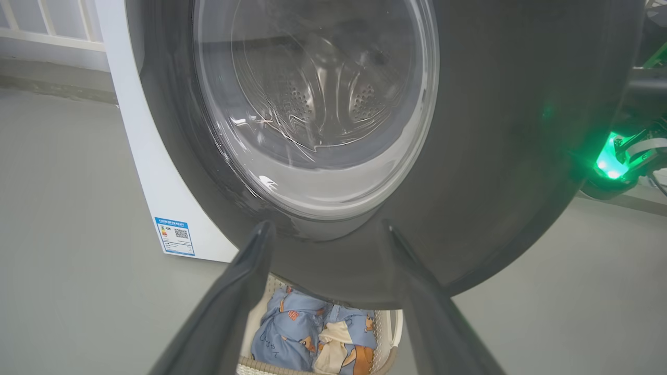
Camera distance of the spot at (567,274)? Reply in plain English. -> Along the camera's viewing axis, the spot at (567,274) is 79.1 centimetres out.
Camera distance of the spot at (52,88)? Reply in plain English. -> Along the camera's viewing axis, the spot at (52,88) is 105.0 centimetres out.
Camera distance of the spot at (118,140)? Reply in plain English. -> Along the camera's viewing axis, the spot at (118,140) is 93.9 centimetres out.
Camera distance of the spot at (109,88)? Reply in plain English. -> Along the camera's viewing axis, the spot at (109,88) is 110.2 centimetres out.
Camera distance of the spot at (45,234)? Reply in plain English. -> Along the camera's viewing axis, the spot at (45,234) is 57.3 centimetres out.
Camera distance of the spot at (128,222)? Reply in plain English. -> Along the camera's viewing axis, the spot at (128,222) is 65.1 centimetres out.
